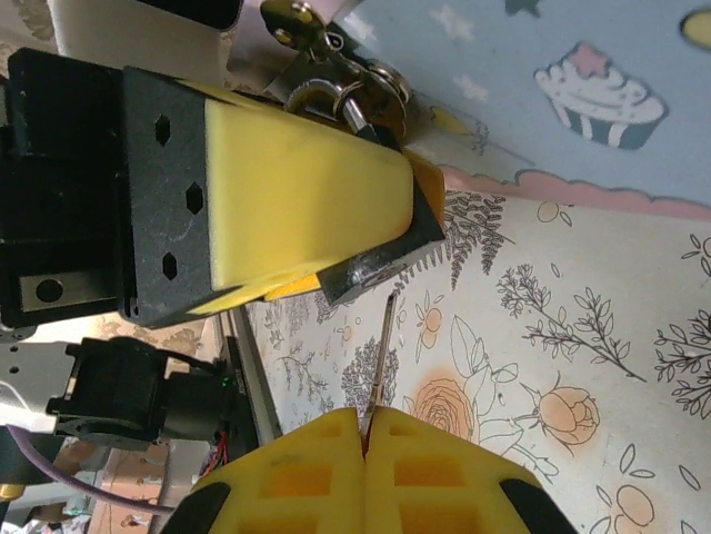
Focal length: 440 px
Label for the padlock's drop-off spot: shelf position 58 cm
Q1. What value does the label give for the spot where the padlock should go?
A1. The label gives a shelf position of 58 cm.

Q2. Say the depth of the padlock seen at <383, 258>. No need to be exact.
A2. 88mm

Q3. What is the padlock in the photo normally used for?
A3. It is used to fasten something shut so that it can't be opened without a key or code.

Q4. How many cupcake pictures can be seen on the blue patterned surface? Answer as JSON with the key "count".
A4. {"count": 1}

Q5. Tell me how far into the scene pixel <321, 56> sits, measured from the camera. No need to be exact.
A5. 89mm

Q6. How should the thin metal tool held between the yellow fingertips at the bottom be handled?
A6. Grip it firmly and move it slowly.

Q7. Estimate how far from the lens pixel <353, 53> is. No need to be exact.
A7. 84mm

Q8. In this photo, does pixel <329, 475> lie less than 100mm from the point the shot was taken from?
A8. yes

